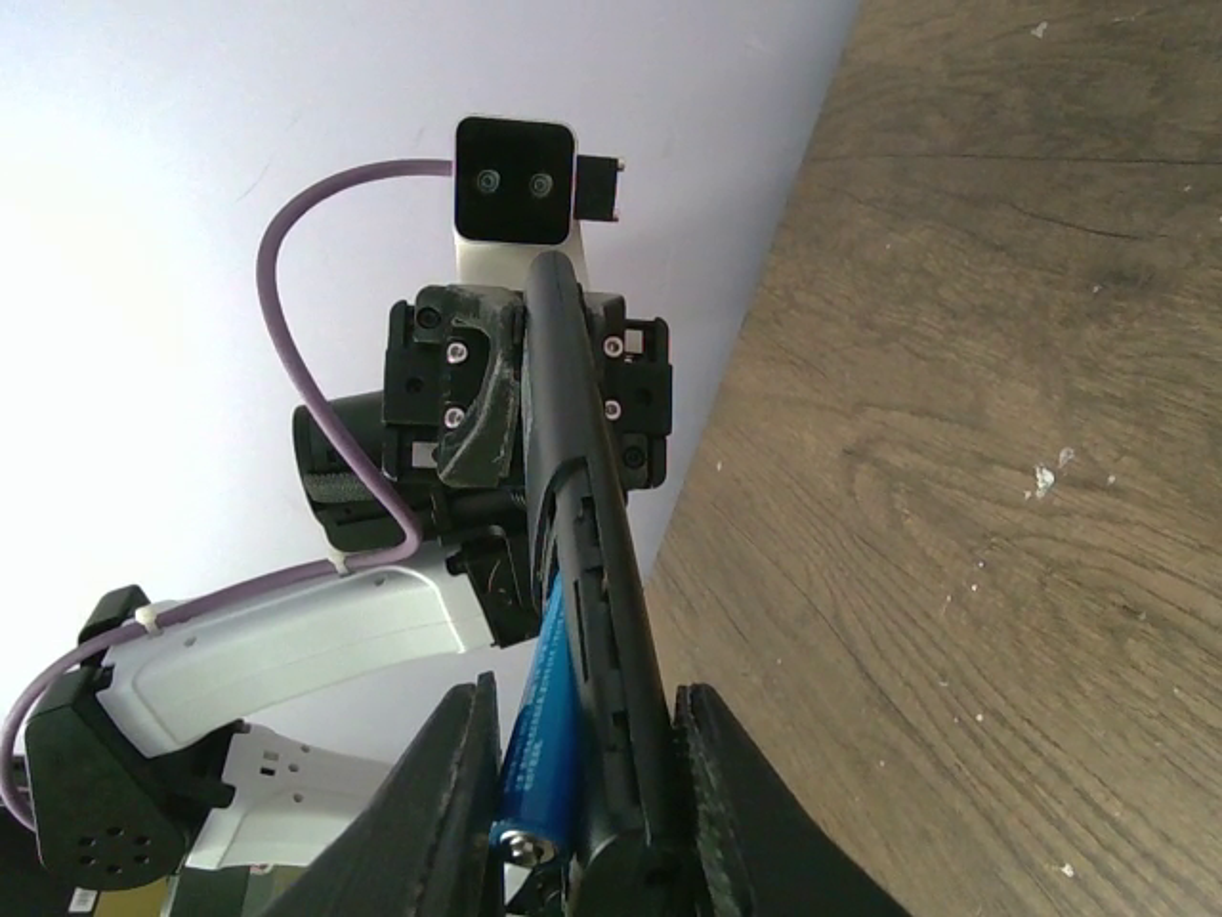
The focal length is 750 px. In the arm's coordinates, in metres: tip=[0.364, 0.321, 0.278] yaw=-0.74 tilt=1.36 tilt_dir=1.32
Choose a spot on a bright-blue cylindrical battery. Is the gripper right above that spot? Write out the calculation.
Bright-blue cylindrical battery: pixel (531, 830)
Going straight down, the gripper lands at: (619, 727)
Gap right in the picture ~ 0.012 m, ignoring height (the point only appears left of the landing spot because of the viewpoint)
Gap up in the picture ~ -0.015 m
Picture right, in the arm's axes = (cos(yaw), sin(yaw)) = (cos(-0.74), sin(-0.74)) = (0.738, -0.674)
Picture up, in the arm's axes = (-sin(yaw), cos(yaw)) = (0.674, 0.738)
Move = gap right * picture right + gap up * picture up = 0.012 * (0.738, -0.674) + (-0.015) * (0.674, 0.738) = (-0.001, -0.019) m
New position = tip + move = (0.364, 0.321) + (-0.001, -0.019) = (0.363, 0.302) m
Distance to move = sqrt((-0.001)**2 + (-0.019)**2) = 0.019 m
Lined up (within 0.02 m)? 0.019 < 0.02, so yes
